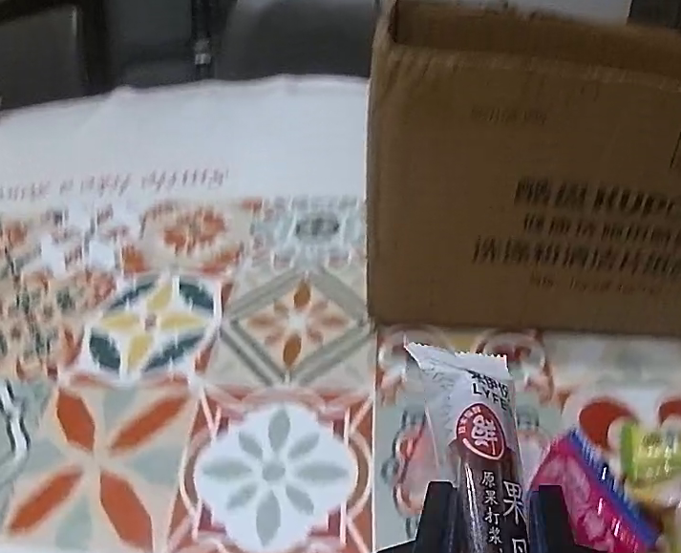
farther from viewpoint the point at column 350, row 209 vs the point at column 415, row 339 - the point at column 350, row 209
the point at column 125, row 30 camera range - 1.50 meters
the point at column 462, row 215 depth - 0.27 meters
camera-to-point at column 422, row 453 distance - 0.25 meters
the point at column 236, row 492 depth estimate - 0.24 meters
